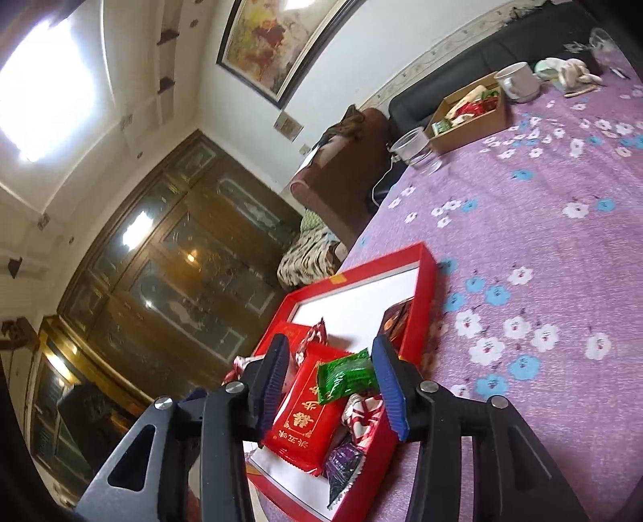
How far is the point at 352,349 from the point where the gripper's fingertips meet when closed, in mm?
124

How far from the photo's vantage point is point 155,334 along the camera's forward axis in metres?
2.45

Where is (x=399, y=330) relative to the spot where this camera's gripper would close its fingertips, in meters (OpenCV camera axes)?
(0.056, 0.007, 0.060)

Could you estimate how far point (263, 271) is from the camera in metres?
3.21

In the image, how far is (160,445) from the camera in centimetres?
4.5

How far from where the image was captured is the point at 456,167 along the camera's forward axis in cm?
32.5

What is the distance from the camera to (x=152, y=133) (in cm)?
218.3

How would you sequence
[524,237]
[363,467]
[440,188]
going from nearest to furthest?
[363,467], [524,237], [440,188]

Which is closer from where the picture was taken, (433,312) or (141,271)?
(433,312)

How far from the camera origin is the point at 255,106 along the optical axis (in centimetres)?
214.8

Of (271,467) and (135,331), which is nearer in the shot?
(271,467)

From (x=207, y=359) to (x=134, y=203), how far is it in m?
2.27

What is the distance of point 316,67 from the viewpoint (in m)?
1.48

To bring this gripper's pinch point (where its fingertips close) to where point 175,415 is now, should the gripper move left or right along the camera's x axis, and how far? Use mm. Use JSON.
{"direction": "left", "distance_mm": 51}

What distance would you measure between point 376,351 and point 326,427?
10.1cm

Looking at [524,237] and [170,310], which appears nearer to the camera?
[524,237]

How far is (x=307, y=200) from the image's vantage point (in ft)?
4.56

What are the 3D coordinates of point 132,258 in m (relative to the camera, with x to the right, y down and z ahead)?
(-2.449, -0.225, 2.379)

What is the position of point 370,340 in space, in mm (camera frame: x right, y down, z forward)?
(41, 62, 233)

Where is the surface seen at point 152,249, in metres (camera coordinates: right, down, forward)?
(-2.191, -0.330, 2.521)

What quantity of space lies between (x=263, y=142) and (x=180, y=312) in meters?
2.33

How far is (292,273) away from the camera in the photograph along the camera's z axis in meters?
2.52

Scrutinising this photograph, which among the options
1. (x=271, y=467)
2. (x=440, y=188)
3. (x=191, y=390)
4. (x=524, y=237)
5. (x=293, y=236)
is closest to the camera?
(x=524, y=237)

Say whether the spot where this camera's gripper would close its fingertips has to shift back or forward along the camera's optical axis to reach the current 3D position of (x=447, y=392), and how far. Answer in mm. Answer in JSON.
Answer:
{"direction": "back", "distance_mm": 57}

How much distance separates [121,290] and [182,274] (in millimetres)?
891

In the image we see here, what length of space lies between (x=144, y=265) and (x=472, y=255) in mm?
3303

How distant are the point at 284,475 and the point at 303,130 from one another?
264.5 cm
